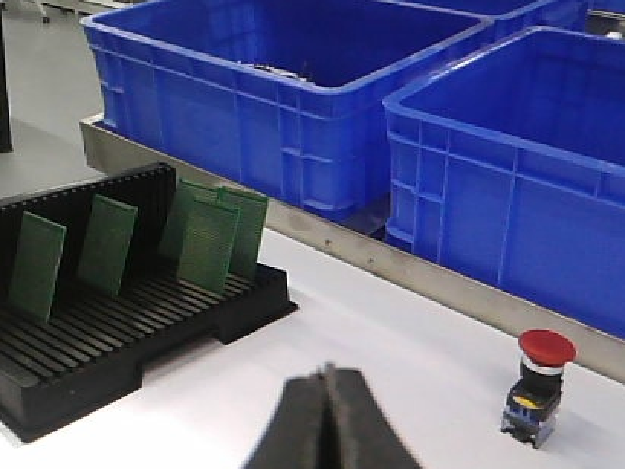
Question: From the camera, how far is the point at (184, 31)?
Answer: 1075 mm

Question: From the camera, how far is the point at (569, 304)?
Answer: 647 mm

Question: From the camera, how far is the point at (501, 364)?
Answer: 634 mm

Question: From the camera, how far is the point at (598, 436)?
Answer: 558 mm

Question: From the camera, how far is the point at (472, 310)?
Answer: 699 mm

Question: From the camera, how far is the point at (144, 310)?
Answer: 602 mm

